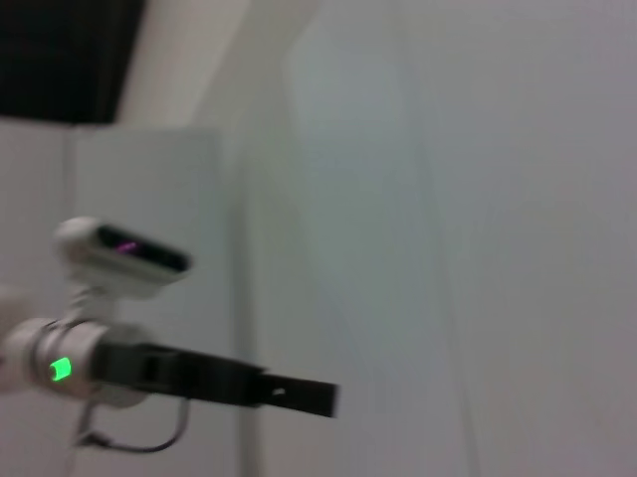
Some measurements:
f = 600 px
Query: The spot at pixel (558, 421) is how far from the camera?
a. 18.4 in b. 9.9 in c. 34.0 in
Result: a.
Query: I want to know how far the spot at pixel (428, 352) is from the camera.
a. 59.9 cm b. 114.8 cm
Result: a.
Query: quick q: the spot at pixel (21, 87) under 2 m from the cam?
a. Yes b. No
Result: b.
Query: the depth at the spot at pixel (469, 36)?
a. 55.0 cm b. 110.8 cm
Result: a.
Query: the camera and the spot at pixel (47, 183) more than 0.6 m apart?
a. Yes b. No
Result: a.
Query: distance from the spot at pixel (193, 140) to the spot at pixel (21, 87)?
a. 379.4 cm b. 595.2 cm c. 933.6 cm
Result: a.
